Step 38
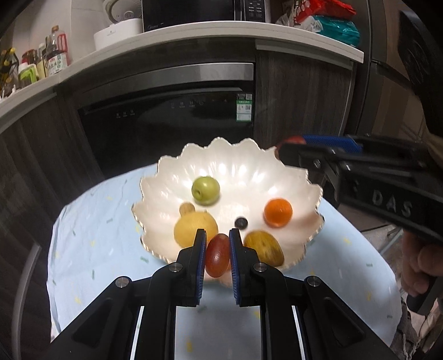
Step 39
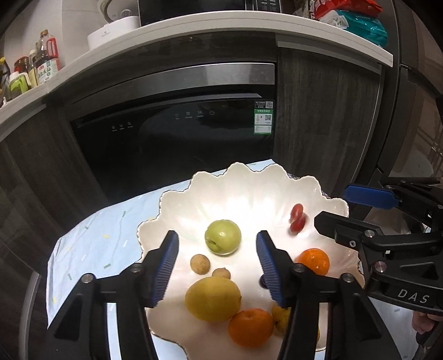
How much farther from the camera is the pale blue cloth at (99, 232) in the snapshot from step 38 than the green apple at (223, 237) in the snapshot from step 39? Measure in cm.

5.3 centimeters.

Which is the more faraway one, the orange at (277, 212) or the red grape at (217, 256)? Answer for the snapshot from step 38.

The orange.

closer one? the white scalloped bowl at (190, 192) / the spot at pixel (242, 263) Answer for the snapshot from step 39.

The spot at pixel (242, 263).

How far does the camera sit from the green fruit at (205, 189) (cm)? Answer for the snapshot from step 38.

28.3 centimeters.

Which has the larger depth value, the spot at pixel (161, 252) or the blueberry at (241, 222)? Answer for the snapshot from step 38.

The blueberry at (241, 222).

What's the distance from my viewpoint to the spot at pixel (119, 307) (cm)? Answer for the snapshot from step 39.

4.4 centimeters.

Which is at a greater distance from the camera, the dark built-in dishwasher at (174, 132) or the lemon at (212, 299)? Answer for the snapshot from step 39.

The dark built-in dishwasher.

